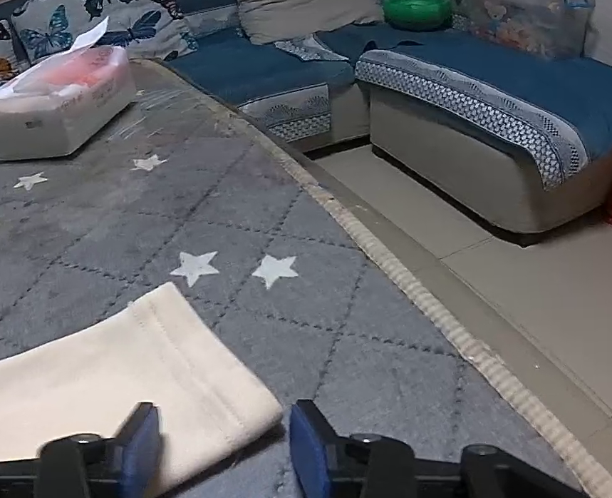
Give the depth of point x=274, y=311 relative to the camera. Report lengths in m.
0.216 metres

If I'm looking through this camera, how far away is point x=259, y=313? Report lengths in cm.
21.6 centimetres

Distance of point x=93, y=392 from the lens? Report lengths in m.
0.172 metres

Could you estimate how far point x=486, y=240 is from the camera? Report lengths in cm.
139.2 centimetres

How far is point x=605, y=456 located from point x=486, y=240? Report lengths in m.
1.305 metres

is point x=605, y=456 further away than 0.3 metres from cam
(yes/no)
no

